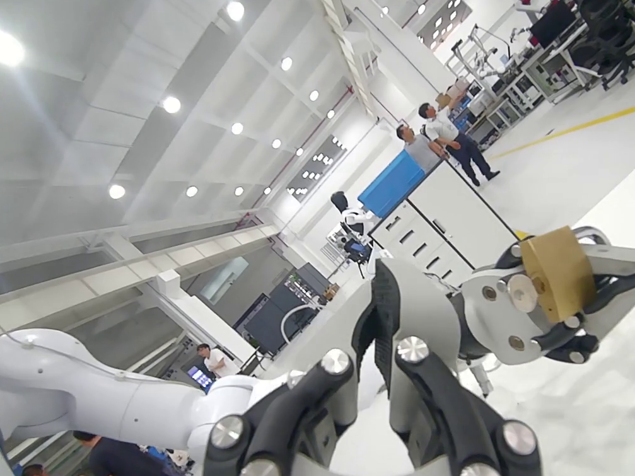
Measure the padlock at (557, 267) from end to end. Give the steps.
Real span ~ 4.7 cm
Edges: (544, 234), (577, 313)
Span in pixels = sqrt((577 - 544)**2 + (313 - 234)**2) = 86 px
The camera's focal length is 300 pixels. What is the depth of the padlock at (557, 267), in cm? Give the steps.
Depth = focal length * real span / span in pixels = 300 * 4.7 / 86 = 16.4 cm
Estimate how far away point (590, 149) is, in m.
2.429
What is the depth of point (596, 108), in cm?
292.9
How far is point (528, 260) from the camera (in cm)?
16.9
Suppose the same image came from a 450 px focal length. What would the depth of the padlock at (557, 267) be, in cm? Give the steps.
Depth = focal length * real span / span in pixels = 450 * 4.7 / 86 = 24.6 cm
